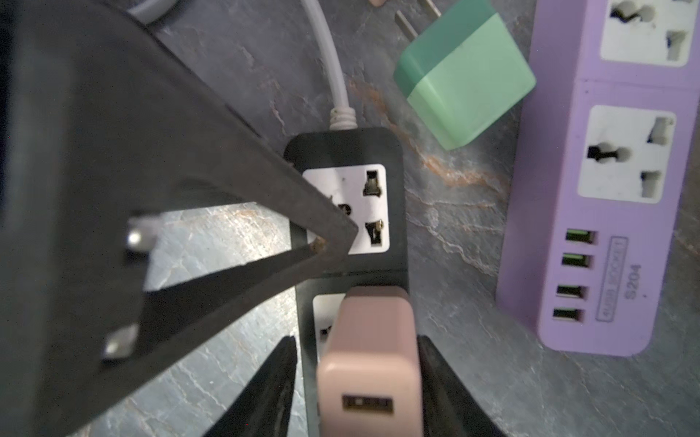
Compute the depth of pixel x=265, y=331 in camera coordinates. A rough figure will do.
14 cm
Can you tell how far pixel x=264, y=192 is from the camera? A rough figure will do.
5 cm
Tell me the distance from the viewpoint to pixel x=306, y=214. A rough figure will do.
7 cm
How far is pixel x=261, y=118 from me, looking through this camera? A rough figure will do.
13 cm
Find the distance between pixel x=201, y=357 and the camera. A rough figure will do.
14 cm
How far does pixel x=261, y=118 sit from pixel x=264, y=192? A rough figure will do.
9 cm
